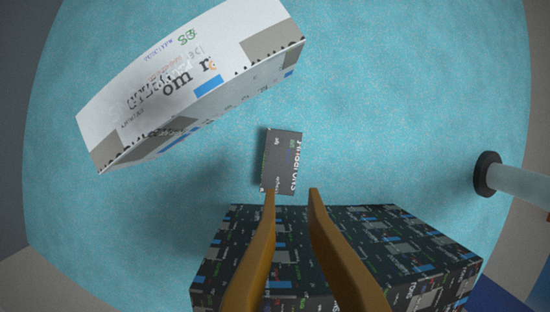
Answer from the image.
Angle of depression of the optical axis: 84 degrees
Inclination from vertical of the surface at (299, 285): 0 degrees
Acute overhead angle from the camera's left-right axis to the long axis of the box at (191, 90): 30 degrees
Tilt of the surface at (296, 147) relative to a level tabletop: 1 degree
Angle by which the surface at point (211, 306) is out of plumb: 90 degrees
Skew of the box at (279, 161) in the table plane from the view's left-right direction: 83 degrees
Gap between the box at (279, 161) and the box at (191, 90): 43 mm
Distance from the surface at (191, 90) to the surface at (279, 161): 132 mm
